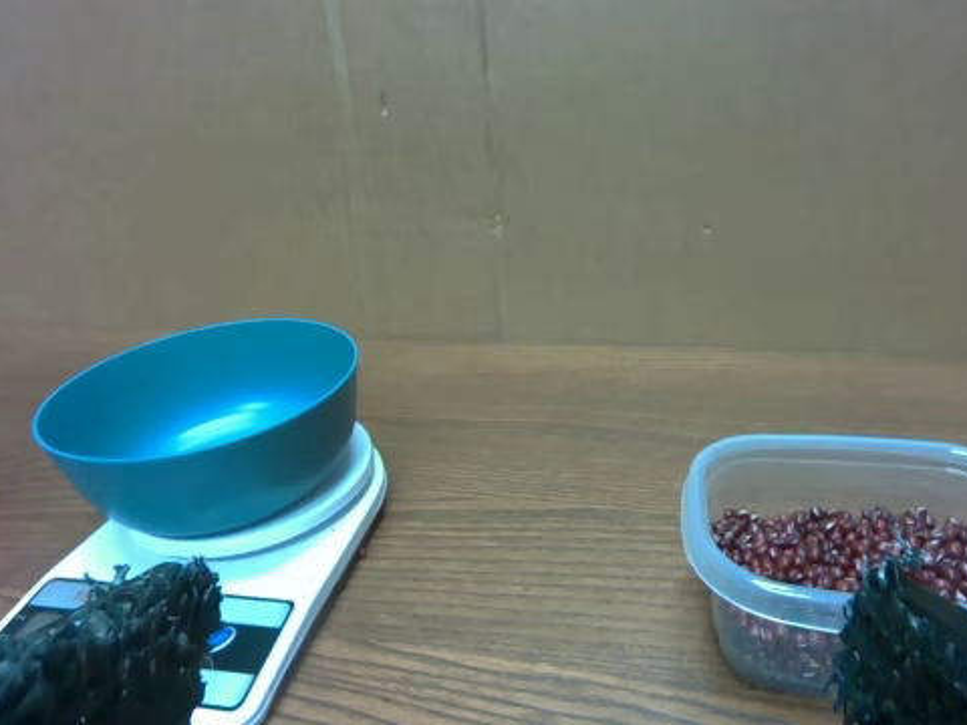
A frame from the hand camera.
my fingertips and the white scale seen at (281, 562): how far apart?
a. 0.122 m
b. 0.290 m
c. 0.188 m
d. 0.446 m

b

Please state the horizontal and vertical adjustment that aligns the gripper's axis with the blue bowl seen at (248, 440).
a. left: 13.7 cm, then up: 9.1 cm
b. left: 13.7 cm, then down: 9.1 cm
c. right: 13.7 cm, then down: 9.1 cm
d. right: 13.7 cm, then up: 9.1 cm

b

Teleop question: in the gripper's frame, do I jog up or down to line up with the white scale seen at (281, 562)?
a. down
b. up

a

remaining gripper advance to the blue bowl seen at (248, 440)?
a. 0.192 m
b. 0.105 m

a

